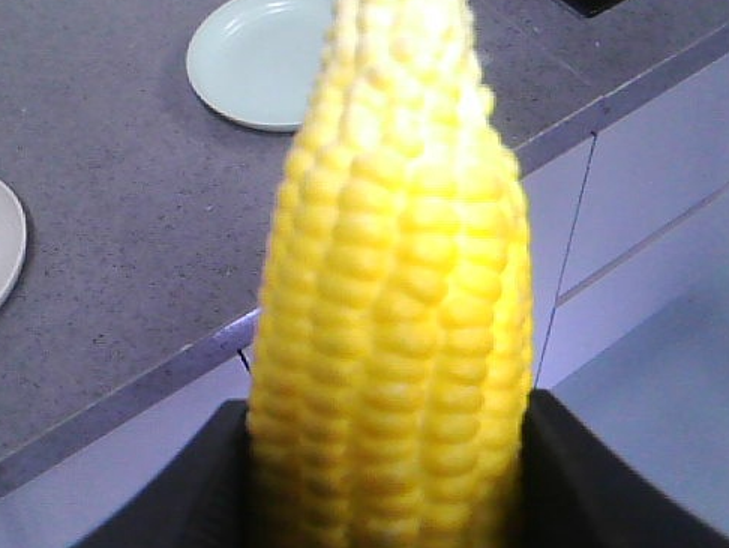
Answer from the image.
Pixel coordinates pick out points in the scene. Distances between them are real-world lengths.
Prompt: How far would I have to move to get from the spot at pixel column 197, row 249 to the spot at pixel column 122, row 421 in a straight line?
Response: 146 mm.

Prompt: Depth reading at the spot at pixel column 197, row 249?
Response: 609 mm.

Prompt: Of the spot at pixel column 231, row 161 and the spot at pixel column 407, row 314, is the latter farther from the camera? Reply YES or NO.
Response: NO.

